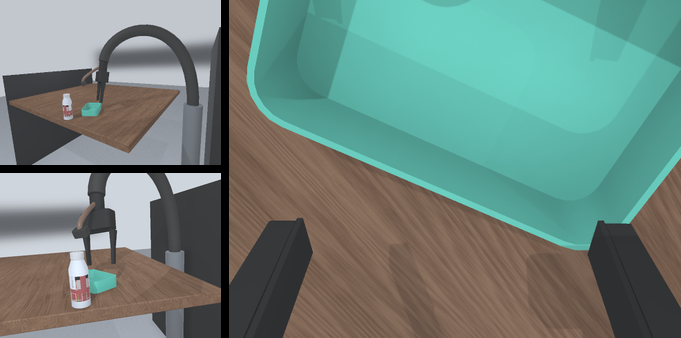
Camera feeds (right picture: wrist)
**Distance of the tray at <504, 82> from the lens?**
about 142 millimeters

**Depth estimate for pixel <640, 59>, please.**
about 134 millimeters

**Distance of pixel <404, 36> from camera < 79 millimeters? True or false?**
false

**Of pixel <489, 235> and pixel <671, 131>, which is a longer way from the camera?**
pixel <489, 235>

